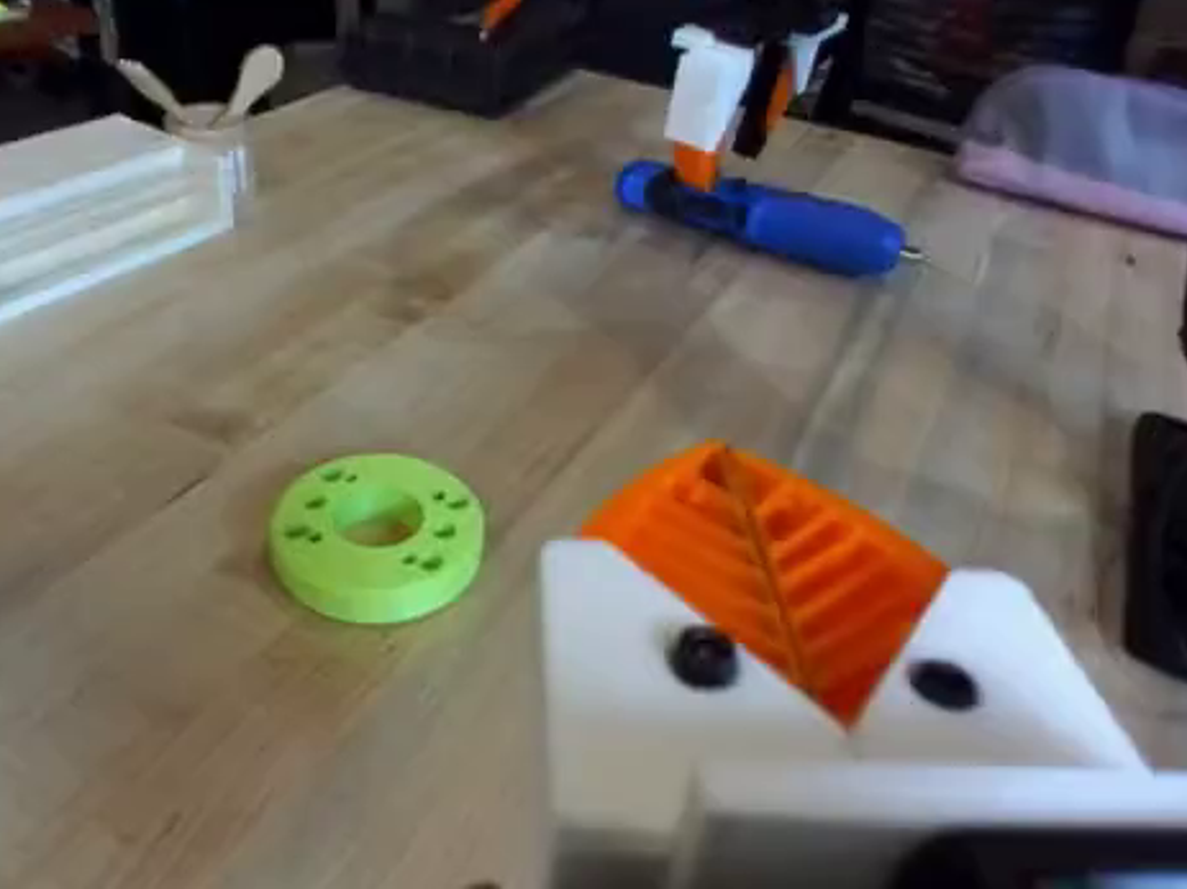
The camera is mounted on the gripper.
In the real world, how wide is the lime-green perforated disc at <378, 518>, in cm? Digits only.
8.8
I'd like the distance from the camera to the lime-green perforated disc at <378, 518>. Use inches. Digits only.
16.4
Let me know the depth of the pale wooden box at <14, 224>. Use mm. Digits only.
552
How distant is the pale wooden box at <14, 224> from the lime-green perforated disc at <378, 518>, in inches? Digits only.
12.4
